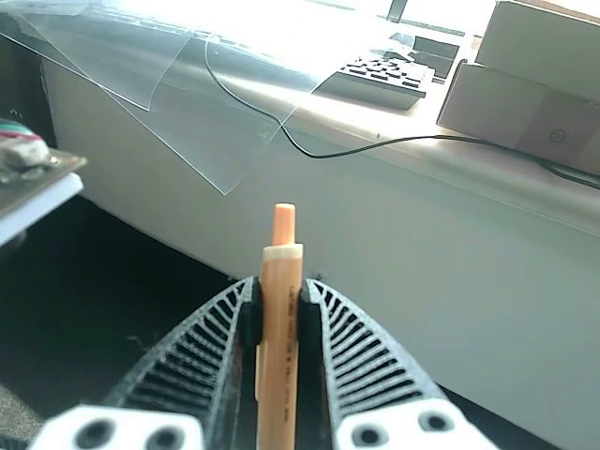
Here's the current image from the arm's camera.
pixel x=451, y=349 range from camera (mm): 438
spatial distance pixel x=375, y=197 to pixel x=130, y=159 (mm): 337
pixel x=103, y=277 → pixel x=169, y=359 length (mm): 491
